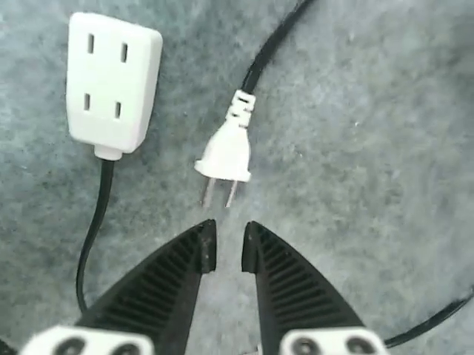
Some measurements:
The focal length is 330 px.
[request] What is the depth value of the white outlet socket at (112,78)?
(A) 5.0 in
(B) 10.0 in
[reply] (A) 5.0 in
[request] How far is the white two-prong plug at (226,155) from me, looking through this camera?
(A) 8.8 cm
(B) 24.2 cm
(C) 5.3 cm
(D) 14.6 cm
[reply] (D) 14.6 cm
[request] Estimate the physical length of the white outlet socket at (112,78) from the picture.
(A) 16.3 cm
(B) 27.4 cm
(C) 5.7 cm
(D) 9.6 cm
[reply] (C) 5.7 cm
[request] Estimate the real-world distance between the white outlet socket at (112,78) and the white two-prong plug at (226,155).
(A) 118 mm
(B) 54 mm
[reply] (B) 54 mm
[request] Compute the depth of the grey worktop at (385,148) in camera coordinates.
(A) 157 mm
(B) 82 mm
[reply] (A) 157 mm
